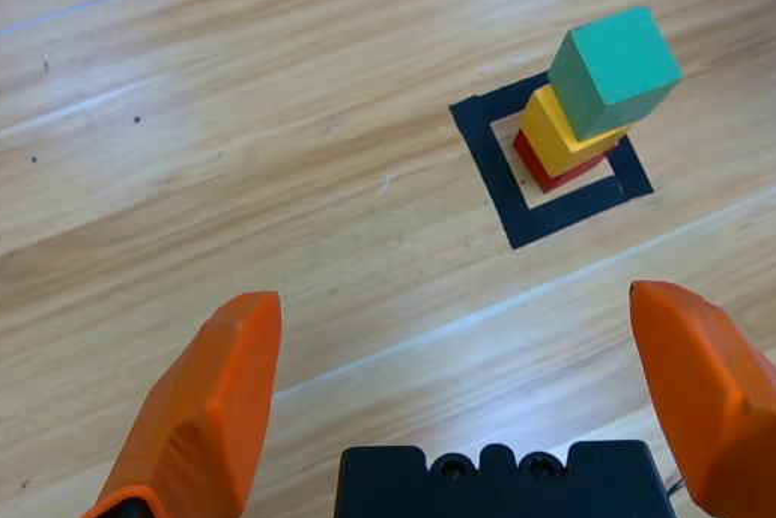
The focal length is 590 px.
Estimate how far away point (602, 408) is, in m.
0.355
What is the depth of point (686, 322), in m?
0.112
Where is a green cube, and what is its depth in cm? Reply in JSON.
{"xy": [614, 68], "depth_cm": 26.5}
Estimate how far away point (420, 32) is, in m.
0.394
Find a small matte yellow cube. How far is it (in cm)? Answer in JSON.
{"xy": [545, 124], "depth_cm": 31.0}
